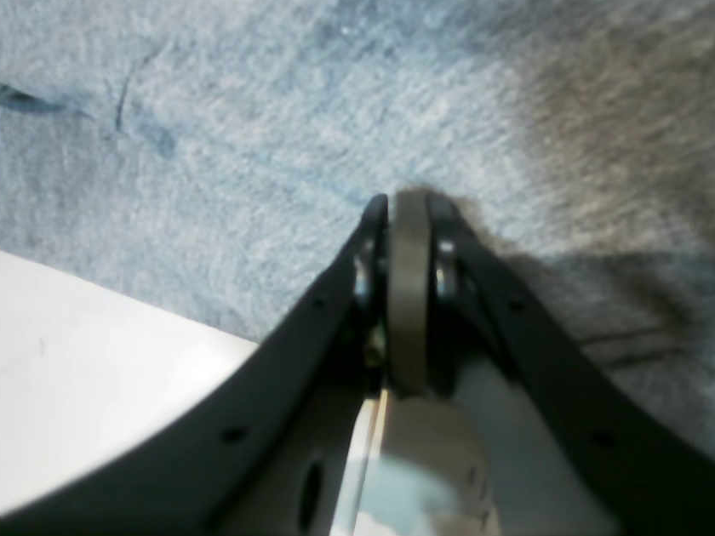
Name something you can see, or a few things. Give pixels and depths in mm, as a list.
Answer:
- grey cloth (637, 133): 90 mm

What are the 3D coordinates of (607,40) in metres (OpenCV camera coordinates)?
(0.051, -0.047, 0.090)

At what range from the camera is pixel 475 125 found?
10.6cm

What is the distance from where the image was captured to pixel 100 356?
0.630 ft

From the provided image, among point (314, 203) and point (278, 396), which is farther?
point (314, 203)

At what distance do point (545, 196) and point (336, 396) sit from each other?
63mm

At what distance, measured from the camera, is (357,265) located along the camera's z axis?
0.304ft

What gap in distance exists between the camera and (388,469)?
137 mm

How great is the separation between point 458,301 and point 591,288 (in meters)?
0.036

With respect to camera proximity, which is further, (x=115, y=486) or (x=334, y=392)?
(x=334, y=392)

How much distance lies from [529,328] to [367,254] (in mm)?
35

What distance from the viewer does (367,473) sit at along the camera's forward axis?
141 millimetres

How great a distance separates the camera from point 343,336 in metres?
0.082

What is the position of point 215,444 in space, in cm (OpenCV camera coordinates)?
(-1.7, 2.2, 6.0)

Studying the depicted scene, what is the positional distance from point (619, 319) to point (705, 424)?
3.0cm

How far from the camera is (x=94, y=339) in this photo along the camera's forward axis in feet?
0.629

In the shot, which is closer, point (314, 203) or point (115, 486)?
point (115, 486)

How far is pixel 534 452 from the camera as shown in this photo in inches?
2.45
